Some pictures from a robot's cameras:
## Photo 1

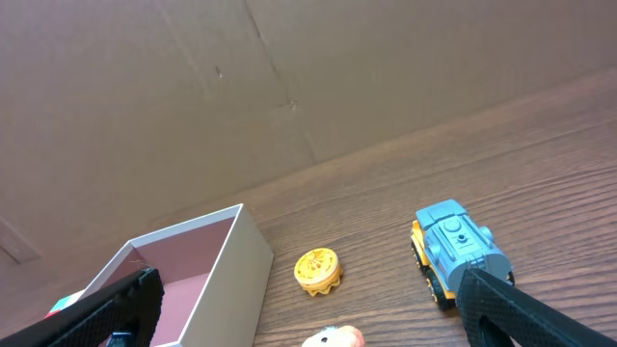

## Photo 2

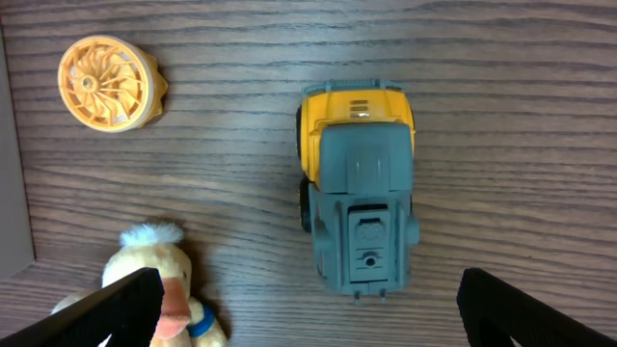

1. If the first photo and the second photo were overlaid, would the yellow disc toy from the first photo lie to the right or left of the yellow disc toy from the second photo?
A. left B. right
B. right
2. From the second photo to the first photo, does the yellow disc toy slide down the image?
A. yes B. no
A. yes
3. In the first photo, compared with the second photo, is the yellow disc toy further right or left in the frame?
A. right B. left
A. right
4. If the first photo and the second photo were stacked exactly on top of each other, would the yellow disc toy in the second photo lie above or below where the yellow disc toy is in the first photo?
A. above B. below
A. above
